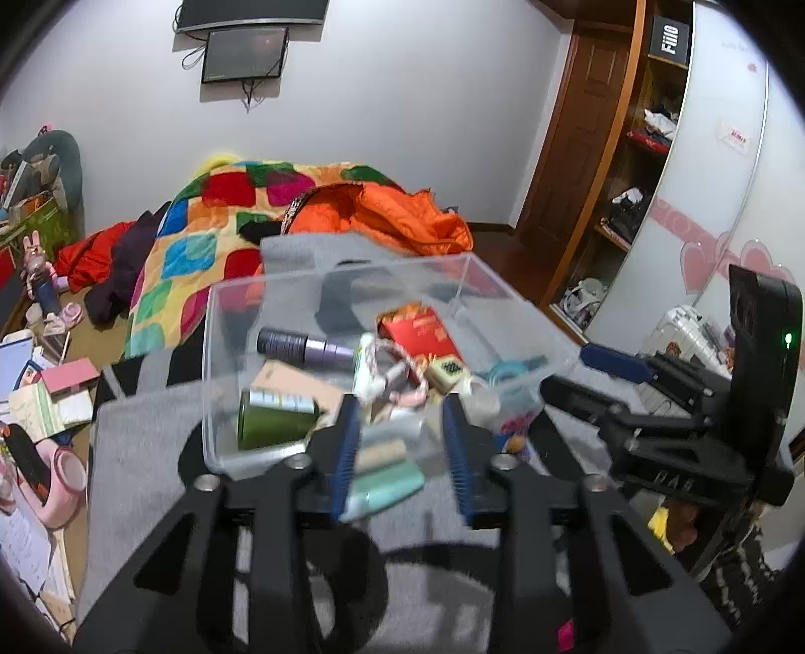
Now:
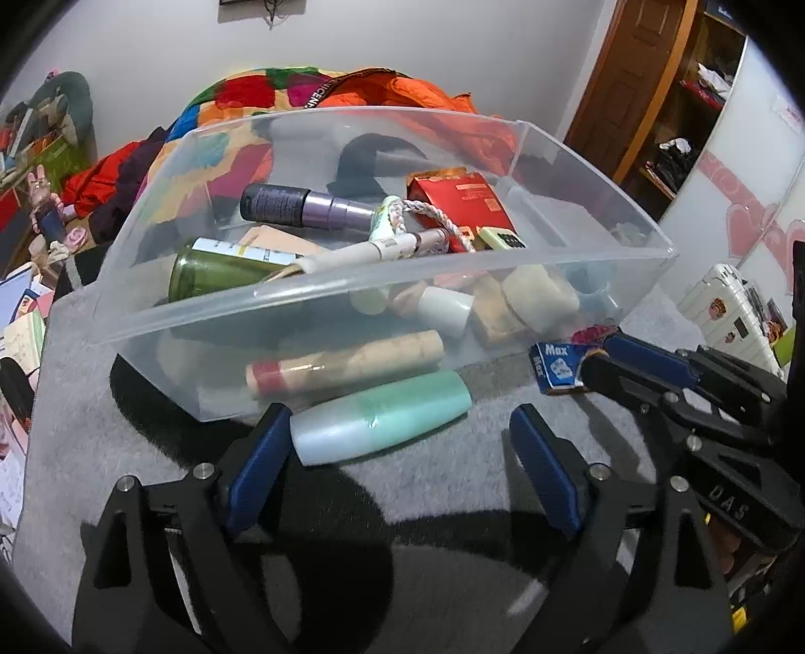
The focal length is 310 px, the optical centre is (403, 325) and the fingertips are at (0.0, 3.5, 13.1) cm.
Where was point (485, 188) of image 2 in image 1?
[435, 321]
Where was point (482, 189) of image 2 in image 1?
[432, 323]
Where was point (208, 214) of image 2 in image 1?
[228, 345]
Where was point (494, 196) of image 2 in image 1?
[442, 326]
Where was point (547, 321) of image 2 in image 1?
[477, 422]
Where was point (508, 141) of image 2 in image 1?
[455, 270]
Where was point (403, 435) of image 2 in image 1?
[386, 502]
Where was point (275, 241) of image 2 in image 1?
[290, 380]
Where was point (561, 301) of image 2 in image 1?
[485, 411]
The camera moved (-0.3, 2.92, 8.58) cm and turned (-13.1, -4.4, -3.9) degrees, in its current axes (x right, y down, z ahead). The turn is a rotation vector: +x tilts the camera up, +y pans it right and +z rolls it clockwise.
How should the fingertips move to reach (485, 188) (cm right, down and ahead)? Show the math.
Match in image 1: (435, 321)
Lens distortion: too large to triangulate
Depth ≈ 20.1 cm
Right of the camera ≈ 5.9 cm
Down from the camera ≈ -9.7 cm
Offset = (right, down, depth) − fingertips = (5.9, -9.7, 20.1) − (0.0, 3.5, 13.1) = (5.9, -13.2, 7.0) cm
Between the fingers? no
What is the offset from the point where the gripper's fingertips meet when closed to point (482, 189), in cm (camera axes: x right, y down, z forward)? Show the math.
Match in image 1: (432, 323)
Lens distortion: too large to triangulate
Depth ≈ 20.0 cm
Right of the camera ≈ 5.6 cm
Down from the camera ≈ -9.6 cm
Offset = (right, down, depth) − fingertips = (5.6, -9.6, 20.0) − (0.0, 3.5, 13.1) = (5.6, -13.1, 6.9) cm
Between the fingers? no
